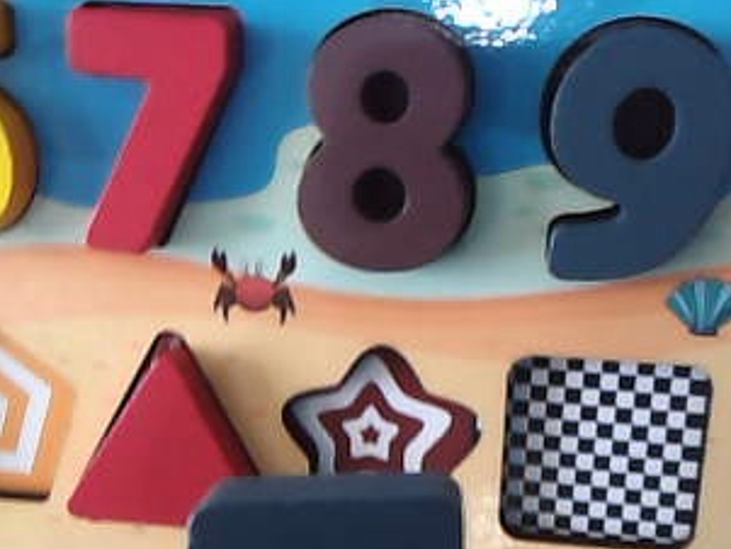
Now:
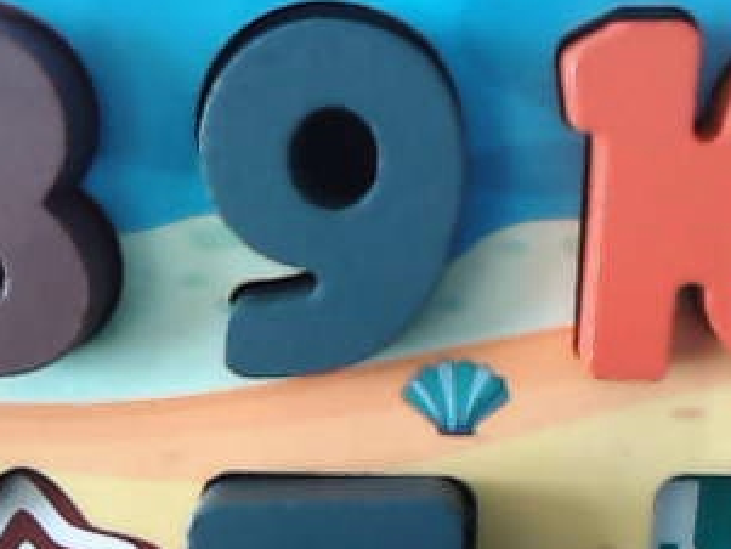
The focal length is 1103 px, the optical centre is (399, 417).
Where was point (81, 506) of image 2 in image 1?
[420, 377]
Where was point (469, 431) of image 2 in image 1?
[713, 332]
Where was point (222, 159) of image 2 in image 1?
[567, 122]
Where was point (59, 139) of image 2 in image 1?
[458, 106]
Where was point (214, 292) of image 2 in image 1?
[538, 221]
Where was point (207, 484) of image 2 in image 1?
[513, 365]
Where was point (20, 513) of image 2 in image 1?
[370, 384]
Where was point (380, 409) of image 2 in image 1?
[647, 312]
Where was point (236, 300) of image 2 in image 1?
[554, 226]
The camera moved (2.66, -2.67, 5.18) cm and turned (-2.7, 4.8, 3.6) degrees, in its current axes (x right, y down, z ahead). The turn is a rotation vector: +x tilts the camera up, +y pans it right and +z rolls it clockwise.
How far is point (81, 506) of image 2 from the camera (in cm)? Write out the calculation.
Same point in image 1: (420, 377)
Lens distortion: small
Corrected for the turn = (420, 377) rotated by (2.7, -4.8, -3.6) degrees = (323, 326)
Disparity in x = 323 - 81 = 242 px
Pixels from centre = 323 - 399 = -76 px
Depth = (focal length × move right - pixels from centre × move ahead) / disparity = (1103 × 2.66 - (-76) × 5.18) / 242 = (2933.98 - (-393.68)) / 242 = 3327.66 / 242 = 13.8 cm
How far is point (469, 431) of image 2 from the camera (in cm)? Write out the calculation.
Same point in image 1: (713, 332)
Lens distortion: small
Corrected for the turn = (713, 332) rotated by (2.7, -4.8, -3.6) degrees = (609, 265)
Disparity in y = 265 - 431 = -166 px
Pixels from centre = 265 - 417 = -152 px
Depth = (focal length × move down - pixels from centre × move ahead) / disparity = (1103 × (-2.67) - (-152) × 5.18) / (-166) = (-2945.01 - (-787.36)) / (-166) = -2157.65 / (-166) = 13.0 cm
